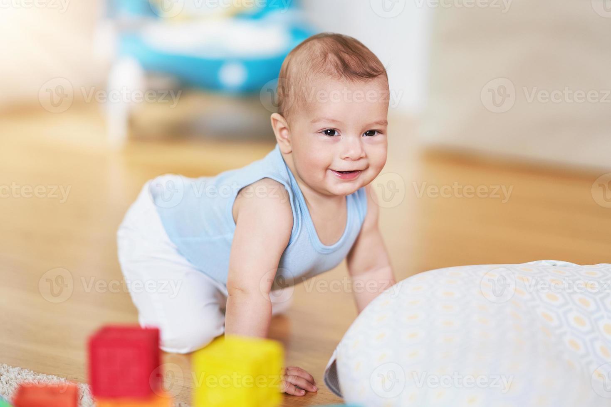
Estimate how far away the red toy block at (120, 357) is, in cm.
125.7
